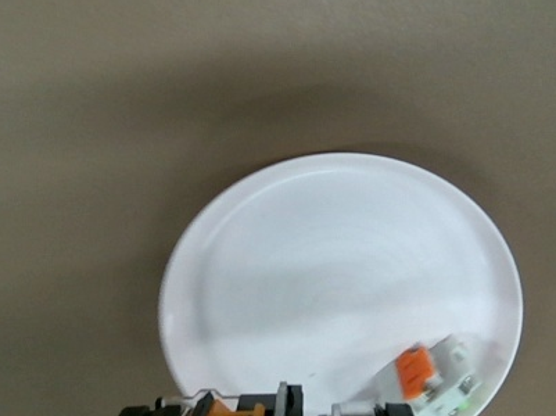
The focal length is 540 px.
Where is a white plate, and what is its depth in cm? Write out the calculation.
Location: (333, 261)
Edges: (169, 262), (522, 310)
Apparent span = sqrt((522 - 169)^2 + (310 - 262)^2) = 356 px
Real span: about 18.4 cm
Depth = focal length * real span / apparent span = 540 * 18.4 / 356 = 27.9 cm
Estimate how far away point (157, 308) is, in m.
0.297
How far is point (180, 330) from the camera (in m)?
0.288
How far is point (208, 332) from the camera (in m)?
0.293
